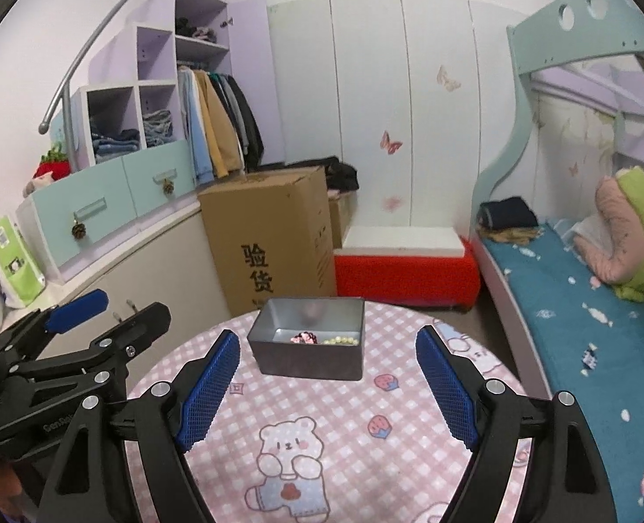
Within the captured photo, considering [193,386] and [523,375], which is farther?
[523,375]

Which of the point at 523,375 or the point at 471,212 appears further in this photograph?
the point at 471,212

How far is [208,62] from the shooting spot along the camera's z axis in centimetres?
124.1

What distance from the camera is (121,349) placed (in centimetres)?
9.3

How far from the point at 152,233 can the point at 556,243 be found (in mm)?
1928

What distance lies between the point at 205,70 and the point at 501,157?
1.830 m

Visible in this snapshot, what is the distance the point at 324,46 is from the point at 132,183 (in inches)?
48.20

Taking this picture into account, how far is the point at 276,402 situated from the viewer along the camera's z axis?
0.308 meters

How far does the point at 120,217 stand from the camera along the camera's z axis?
0.749 metres

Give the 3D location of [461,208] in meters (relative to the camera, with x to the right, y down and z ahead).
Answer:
(0.830, -0.321, 1.452)

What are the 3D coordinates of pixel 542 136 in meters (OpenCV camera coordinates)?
(1.291, -0.743, 1.074)

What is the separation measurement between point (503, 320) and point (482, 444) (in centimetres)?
113.2

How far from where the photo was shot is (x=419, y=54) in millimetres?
1085

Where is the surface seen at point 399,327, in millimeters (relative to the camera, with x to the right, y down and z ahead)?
(121, 103, 405)

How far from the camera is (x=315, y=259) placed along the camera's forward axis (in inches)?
41.65

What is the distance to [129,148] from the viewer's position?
748 millimetres

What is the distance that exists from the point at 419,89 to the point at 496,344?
4.600 feet

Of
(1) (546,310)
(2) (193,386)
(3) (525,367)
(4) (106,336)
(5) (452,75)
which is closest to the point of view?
(2) (193,386)

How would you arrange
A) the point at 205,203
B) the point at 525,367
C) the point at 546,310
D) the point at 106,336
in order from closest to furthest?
the point at 106,336
the point at 525,367
the point at 546,310
the point at 205,203

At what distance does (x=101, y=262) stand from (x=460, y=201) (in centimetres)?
173.8

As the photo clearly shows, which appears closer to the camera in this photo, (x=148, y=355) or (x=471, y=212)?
(x=148, y=355)

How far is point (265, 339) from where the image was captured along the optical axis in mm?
381

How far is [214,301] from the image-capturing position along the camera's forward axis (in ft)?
3.793
